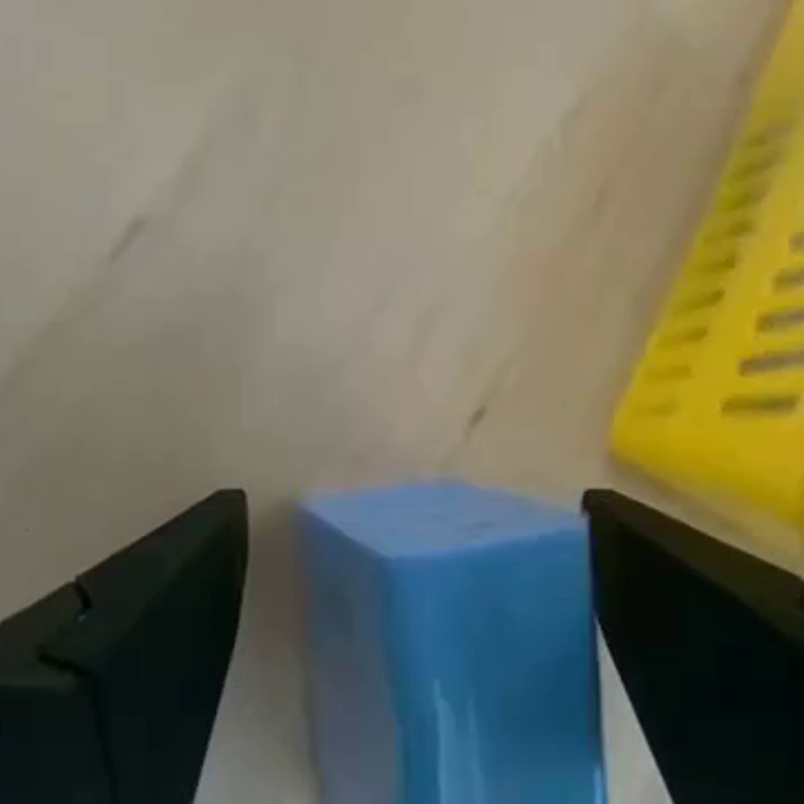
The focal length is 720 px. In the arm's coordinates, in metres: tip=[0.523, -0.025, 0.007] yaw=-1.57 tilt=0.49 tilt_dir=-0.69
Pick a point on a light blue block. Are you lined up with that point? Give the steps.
Light blue block: pixel (450, 637)
Where the gripper would land: (426, 524)
Error right in the image ≈ -0.010 m (measured in the arm's xy plane; from this camera angle, the point appears right of the landing spot)
Error up in the image ≈ -0.007 m
Image right, in the arm's axes = (cos(yaw), sin(yaw)) = (cos(-1.57), sin(-1.57)) = (0.001, -1.000)
Image up, in the arm's axes = (-sin(yaw), cos(yaw)) = (1.000, 0.001)
Move = error right · image right + error up · image up = -0.010 · (0.001, -1.000) + (-0.007) · (1.000, 0.001) = (-0.007, 0.010) m
Target = tip + move = (0.523, -0.025) + (-0.007, 0.010) = (0.516, -0.015) m
Length of the move = √((-0.007)² + 0.010²) = 0.012 m
Lined up (within 0.02 m)? 0.012 < 0.02, so yes
